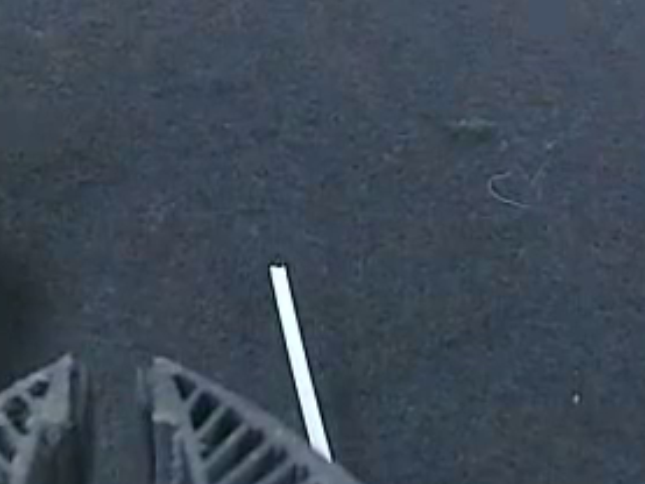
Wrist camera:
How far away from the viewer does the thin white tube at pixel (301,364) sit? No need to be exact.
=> 10 inches.
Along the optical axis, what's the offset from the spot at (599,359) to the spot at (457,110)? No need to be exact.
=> 2 inches.
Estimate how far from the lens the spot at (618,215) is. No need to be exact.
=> 12 inches.
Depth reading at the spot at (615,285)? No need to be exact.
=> 11 inches.
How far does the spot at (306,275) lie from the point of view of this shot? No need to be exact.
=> 11 inches.
